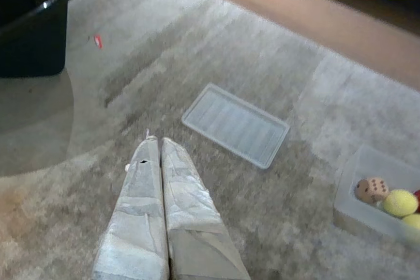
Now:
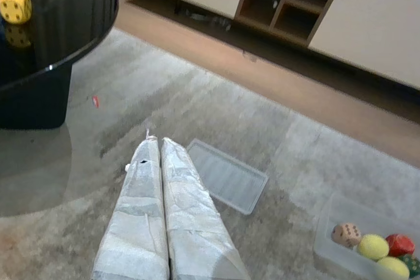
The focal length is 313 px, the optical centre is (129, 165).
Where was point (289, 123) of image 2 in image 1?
[316, 62]
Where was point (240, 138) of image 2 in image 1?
[260, 81]
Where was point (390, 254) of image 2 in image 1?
[418, 210]
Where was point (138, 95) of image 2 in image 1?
[146, 33]
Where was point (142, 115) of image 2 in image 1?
[150, 56]
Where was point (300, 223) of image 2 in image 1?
[321, 177]
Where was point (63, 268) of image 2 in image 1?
[69, 229]
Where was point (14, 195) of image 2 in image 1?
[14, 152]
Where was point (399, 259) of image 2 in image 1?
out of view
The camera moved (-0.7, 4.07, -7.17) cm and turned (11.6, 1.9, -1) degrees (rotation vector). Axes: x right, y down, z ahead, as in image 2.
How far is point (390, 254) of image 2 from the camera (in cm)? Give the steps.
In image 1: (418, 210)
Lens distortion: small
Corrected for the turn = (418, 210) rotated by (-11.6, -1.9, 1) degrees = (412, 280)
Shift in y = 280 - 254 = 26 px
Pixels from centre = 280 - 165 = 115 px
Depth = (focal length * move down - pixels from centre * move ahead) / shift = (313 * 4.07 - 115 * (-7.17)) / 26 = (1273.91 - (-824.55)) / 26 = 2098.46 / 26 = 80.7 cm
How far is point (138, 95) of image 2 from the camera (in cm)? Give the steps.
In image 1: (146, 33)
Lens distortion: small
Corrected for the turn = (146, 33) rotated by (-11.6, -1.9, 1) degrees = (136, 103)
Shift in y = 103 - 95 = 8 px, too small to triangulate
Estimated depth ~ 120.8 cm
